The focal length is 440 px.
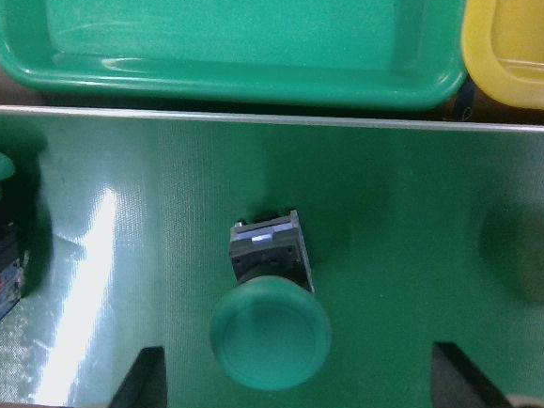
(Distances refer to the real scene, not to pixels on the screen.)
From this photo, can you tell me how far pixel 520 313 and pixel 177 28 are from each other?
0.751 ft

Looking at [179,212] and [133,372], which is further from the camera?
[179,212]

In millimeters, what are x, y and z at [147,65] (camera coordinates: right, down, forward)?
(-69, -77, 239)

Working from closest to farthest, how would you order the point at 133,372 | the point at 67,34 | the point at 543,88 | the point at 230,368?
the point at 133,372, the point at 230,368, the point at 543,88, the point at 67,34

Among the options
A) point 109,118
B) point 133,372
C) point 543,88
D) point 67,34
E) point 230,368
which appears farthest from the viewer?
point 67,34

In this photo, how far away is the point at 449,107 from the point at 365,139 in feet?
0.300

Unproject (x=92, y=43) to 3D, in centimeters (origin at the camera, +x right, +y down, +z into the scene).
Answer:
(-10.2, -9.1, 24.4)

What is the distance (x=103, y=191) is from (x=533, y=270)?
0.657ft

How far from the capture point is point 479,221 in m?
0.198

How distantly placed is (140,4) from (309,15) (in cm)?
9.4

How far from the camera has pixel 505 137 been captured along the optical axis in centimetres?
18.9

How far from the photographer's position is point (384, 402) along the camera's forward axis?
221 mm

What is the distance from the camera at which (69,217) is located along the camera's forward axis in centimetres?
20.2

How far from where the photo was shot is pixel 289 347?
0.477 ft

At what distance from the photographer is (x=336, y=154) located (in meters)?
0.192

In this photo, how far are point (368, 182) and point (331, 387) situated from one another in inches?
4.13

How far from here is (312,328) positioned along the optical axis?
0.474 ft

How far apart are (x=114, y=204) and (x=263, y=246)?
0.252 ft

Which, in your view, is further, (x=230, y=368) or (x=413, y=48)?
(x=413, y=48)

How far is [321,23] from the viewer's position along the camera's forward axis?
0.789 feet

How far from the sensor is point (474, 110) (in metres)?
0.252

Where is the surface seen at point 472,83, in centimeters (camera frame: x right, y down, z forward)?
(10.9, -6.6, 23.9)
